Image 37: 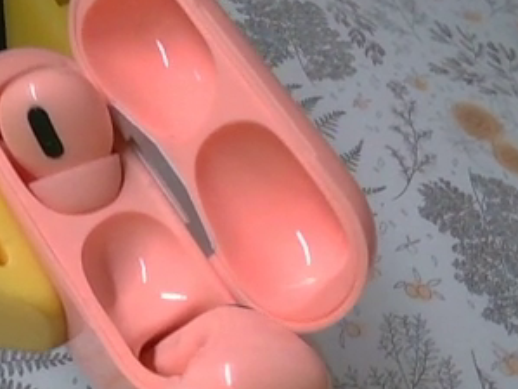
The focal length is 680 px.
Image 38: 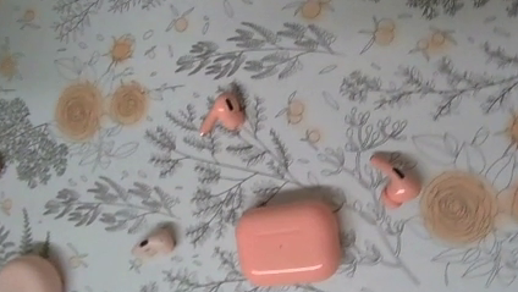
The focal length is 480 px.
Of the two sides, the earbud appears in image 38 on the right.
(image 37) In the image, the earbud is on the left.
